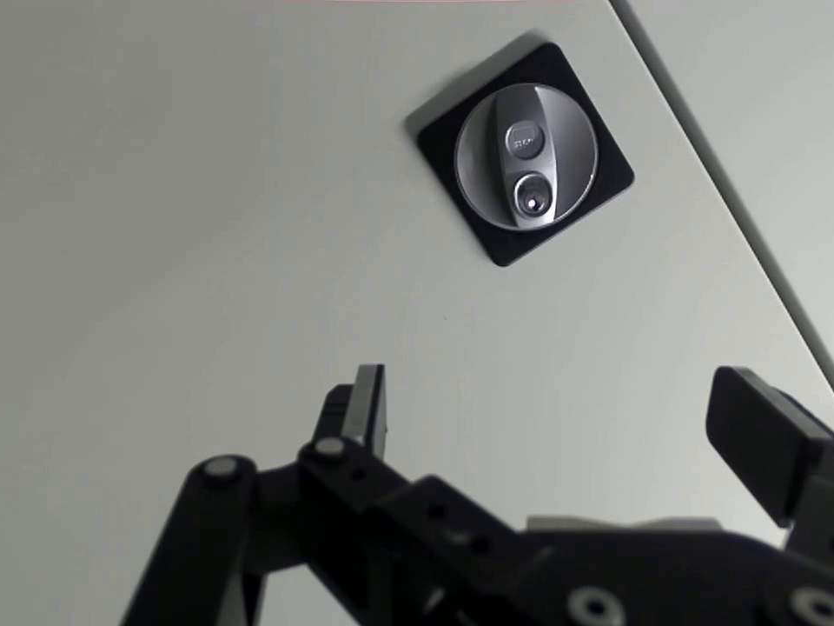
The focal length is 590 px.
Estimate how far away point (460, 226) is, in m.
0.326
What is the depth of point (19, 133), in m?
0.323
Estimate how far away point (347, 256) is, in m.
0.331
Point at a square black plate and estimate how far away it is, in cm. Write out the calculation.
Position in the image: (542, 68)
Edge pixels: (454, 201), (595, 109)
Size in pixels = √((595 - 454)² + (201 - 109)²) = 168 px
Physical size ≈ 8.6 cm
Depth = focal length · physical size / size in pixels = 590 · 8.6 / 168 = 30.2 cm
